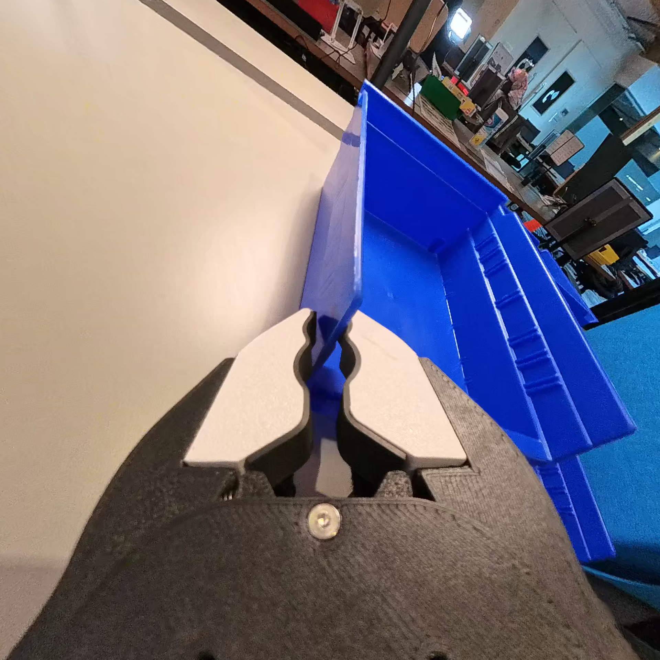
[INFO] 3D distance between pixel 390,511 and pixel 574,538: 454 millimeters
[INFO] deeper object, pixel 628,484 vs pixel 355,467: pixel 628,484
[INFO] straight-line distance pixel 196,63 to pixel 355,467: 452 millimeters
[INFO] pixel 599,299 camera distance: 3545 millimeters
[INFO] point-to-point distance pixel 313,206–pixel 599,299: 4753 millimeters
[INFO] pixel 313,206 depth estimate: 303 millimeters
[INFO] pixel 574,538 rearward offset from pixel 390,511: 281 millimeters
